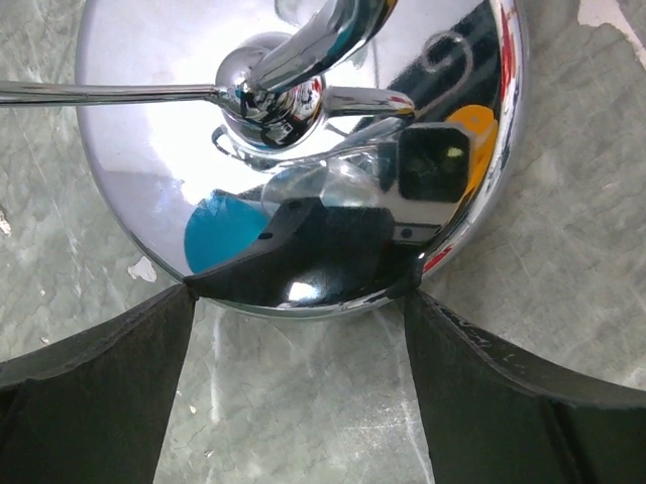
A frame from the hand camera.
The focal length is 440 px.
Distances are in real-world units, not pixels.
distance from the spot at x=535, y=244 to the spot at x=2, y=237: 8 inches
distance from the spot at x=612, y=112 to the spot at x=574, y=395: 4 inches
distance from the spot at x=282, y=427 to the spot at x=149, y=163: 4 inches
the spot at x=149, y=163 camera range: 6 inches
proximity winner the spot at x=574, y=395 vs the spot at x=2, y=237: The spot at x=574, y=395
